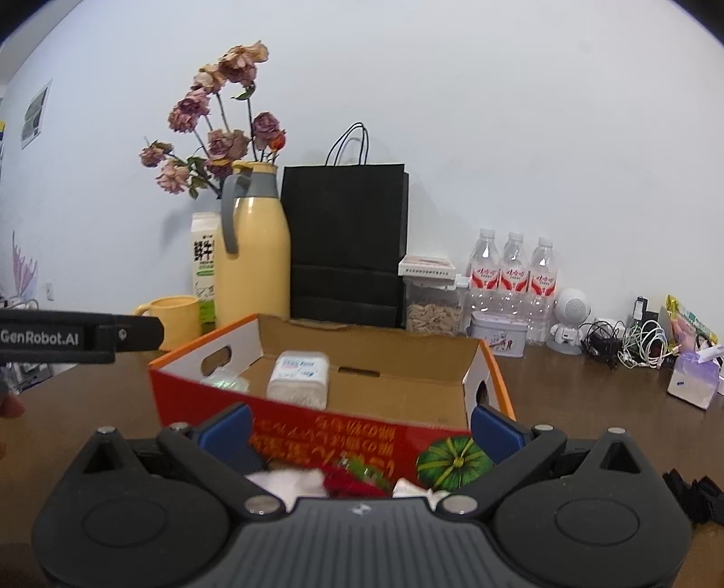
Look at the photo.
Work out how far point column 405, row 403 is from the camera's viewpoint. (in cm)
Roughly 39 centimeters.
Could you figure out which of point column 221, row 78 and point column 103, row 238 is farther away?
Point column 103, row 238 is further away.
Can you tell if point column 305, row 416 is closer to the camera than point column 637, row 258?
Yes.
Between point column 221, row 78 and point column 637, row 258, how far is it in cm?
About 97 centimeters, straight-line.
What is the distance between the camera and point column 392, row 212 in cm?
About 57 centimeters.
